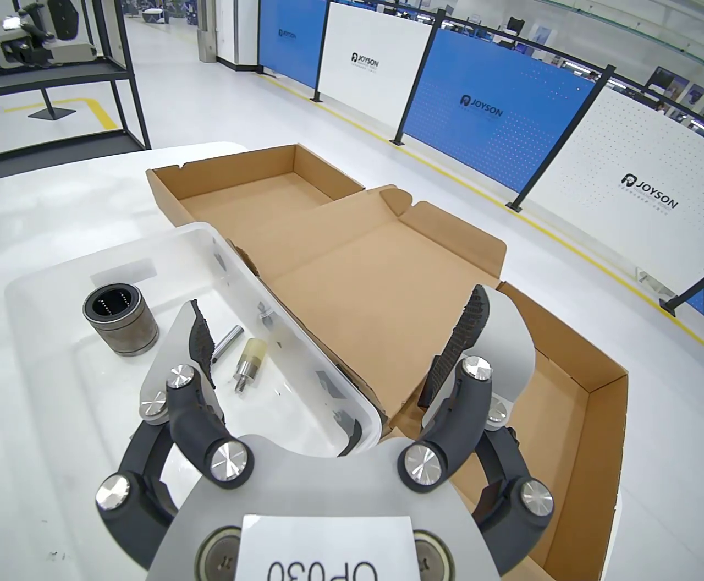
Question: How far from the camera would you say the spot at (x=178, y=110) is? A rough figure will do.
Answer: 2.4 m

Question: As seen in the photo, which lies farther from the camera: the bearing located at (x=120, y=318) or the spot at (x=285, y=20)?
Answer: The spot at (x=285, y=20)

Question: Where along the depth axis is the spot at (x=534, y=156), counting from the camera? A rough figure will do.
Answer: 2.0 m

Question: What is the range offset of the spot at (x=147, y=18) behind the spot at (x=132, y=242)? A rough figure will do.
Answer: 3.8 m

